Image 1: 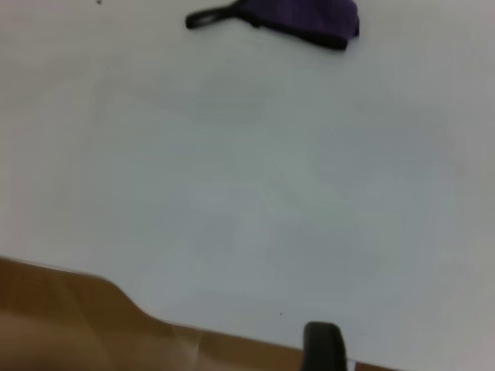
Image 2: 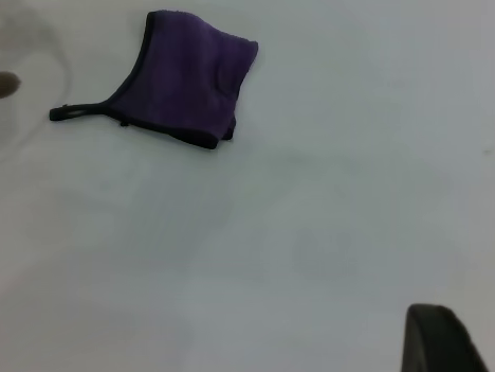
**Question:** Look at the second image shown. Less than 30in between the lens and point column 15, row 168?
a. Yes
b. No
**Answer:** a

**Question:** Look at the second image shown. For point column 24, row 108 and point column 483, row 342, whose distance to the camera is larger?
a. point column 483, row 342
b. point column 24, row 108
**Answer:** b

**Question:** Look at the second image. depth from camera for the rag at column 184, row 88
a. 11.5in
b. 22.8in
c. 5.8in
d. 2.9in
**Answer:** b

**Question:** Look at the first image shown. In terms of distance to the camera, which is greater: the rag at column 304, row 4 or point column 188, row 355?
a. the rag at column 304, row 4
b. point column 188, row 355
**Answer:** b

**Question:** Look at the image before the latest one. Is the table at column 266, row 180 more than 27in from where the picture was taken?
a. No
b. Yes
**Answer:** a

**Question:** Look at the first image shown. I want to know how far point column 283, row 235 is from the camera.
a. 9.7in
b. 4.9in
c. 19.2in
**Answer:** c

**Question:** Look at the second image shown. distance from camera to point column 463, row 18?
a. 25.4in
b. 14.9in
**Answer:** a

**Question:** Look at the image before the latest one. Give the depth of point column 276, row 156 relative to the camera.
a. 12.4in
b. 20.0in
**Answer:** b

